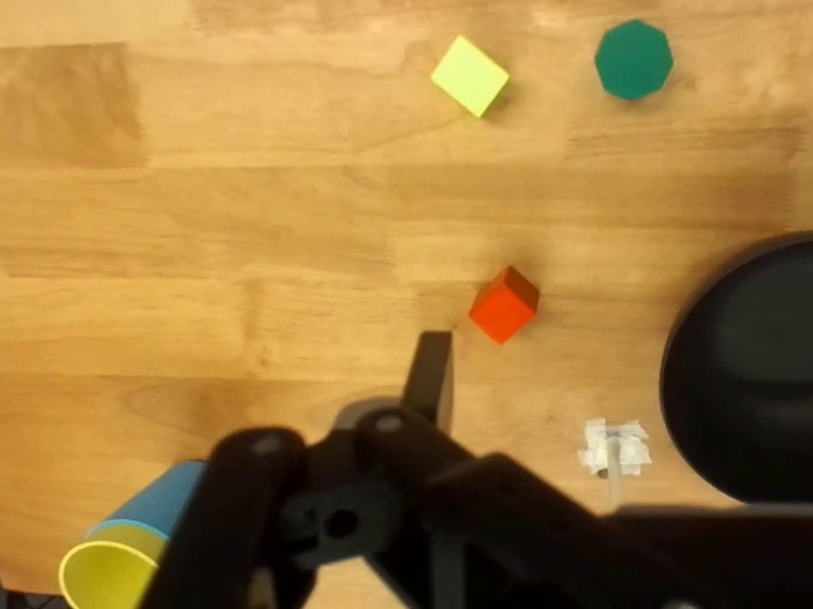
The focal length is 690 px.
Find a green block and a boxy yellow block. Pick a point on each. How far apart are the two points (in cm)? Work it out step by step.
Green block: pixel (633, 58), depth ≈ 34.9 cm
Boxy yellow block: pixel (467, 74), depth ≈ 37.1 cm
Gap in the image plane ≈ 8.6 cm
Depth gap = 37.1 − 34.9 = 2.2 cm
Straight-line distance = √(gap in the image plane² + depth gap²) = √(8.6² + 2.2²) = 8.9 cm
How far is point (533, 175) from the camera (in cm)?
41.5
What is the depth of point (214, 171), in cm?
44.2
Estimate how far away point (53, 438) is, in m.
0.542
